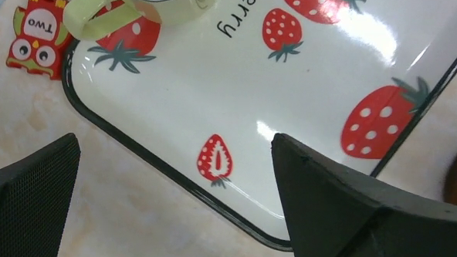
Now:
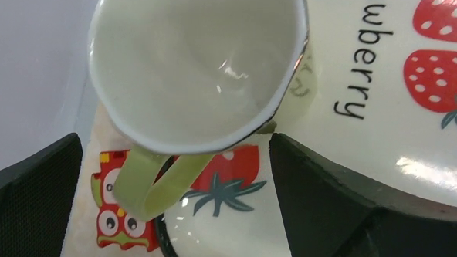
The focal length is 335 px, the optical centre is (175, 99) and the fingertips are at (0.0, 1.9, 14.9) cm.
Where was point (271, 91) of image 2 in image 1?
out of view
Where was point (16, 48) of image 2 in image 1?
out of view
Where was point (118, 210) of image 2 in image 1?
[34, 42]
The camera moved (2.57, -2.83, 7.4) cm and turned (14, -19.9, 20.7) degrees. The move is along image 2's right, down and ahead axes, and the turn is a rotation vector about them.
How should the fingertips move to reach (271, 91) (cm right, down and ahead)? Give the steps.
In image 1: out of view, so can't triangulate
Depth by eye ≈ 15.6 cm
Right of the camera = (x − centre x) × depth / focal length = (271 − 175) × 15.6 / 335 = 4.5 cm
Down from the camera = (y − centre y) × depth / focal length = (91 − 99) × 15.6 / 335 = -0.4 cm
From the fingertips = (right, down, depth) − fingertips = (4.5, -0.4, 15.6) − (0.0, 1.9, 14.9) = (4.5, -2.3, 0.7) cm
Between the fingers? no
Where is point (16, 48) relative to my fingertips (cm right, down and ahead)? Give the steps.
In image 1: out of view, so can't triangulate
Depth by eye ≈ 24.9 cm
Right of the camera = (x − centre x) × depth / focal length = (16 − 175) × 24.9 / 335 = -11.8 cm
Down from the camera = (y − centre y) × depth / focal length = (48 − 99) × 24.9 / 335 = -3.8 cm
From the fingertips = (right, down, depth) − fingertips = (-11.8, -3.8, 24.9) − (0.0, 1.9, 14.9) = (-11.8, -5.7, 10.0) cm
Between the fingers? no
